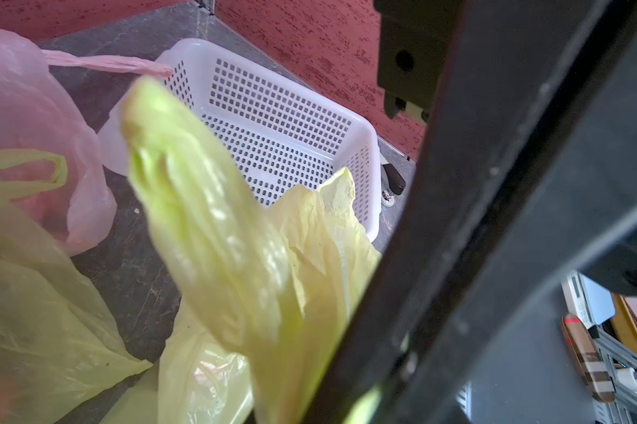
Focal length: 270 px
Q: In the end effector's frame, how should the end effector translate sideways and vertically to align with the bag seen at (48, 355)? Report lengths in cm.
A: 23.0 left / 10.6 down
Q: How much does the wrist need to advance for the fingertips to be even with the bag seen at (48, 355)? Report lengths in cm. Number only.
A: 6.9
